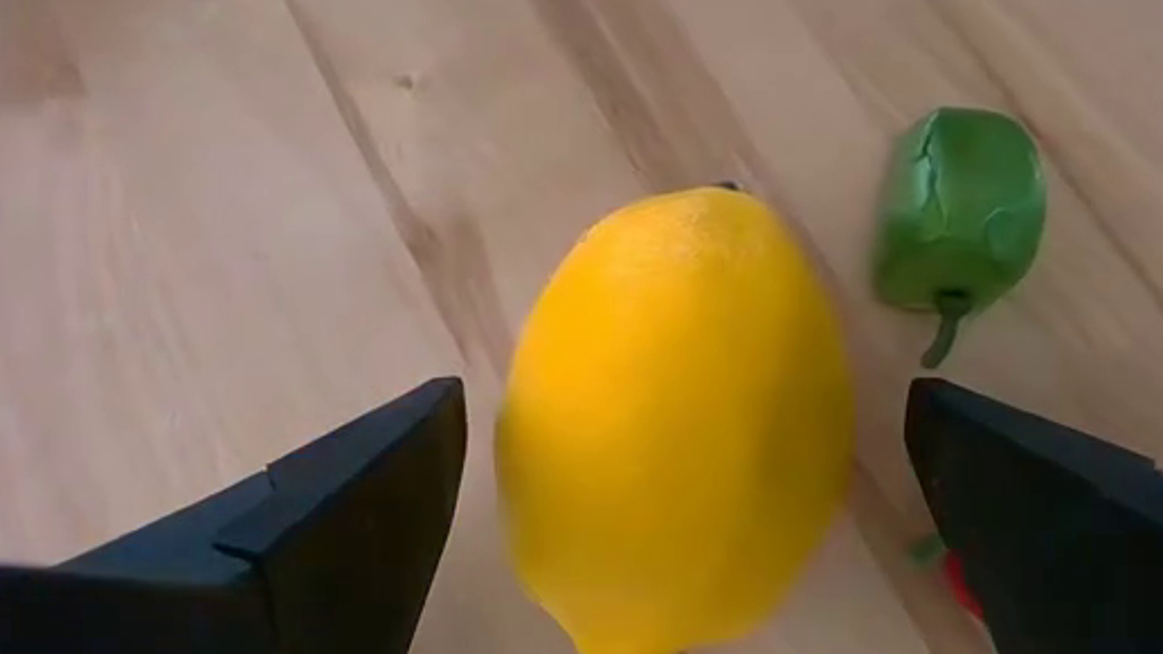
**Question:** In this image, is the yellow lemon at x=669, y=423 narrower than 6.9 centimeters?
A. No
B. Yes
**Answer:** B. Yes

